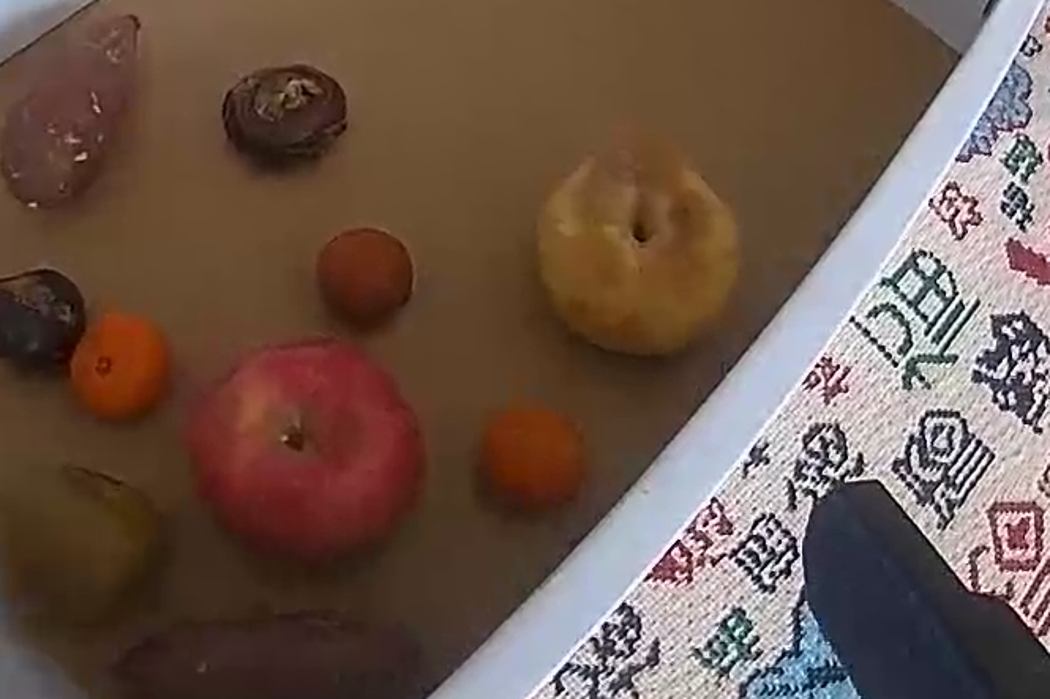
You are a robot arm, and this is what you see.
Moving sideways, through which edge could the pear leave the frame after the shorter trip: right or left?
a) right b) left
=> b
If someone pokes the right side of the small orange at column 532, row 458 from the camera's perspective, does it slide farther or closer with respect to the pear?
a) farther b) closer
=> b
